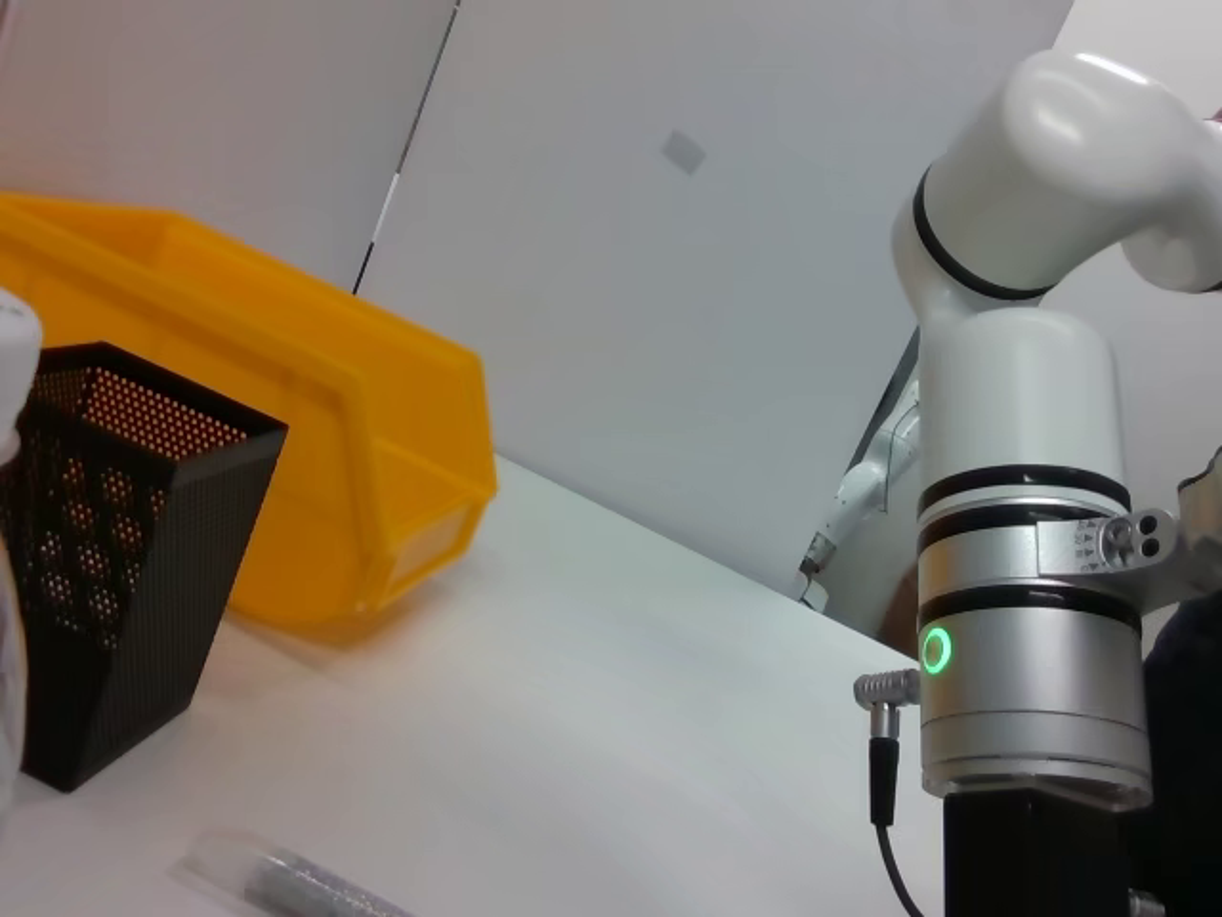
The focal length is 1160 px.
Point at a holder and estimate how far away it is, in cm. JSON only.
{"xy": [104, 553], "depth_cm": 32.7}
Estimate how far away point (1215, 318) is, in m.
2.678
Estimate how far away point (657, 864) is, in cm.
43.6
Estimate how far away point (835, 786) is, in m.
0.569
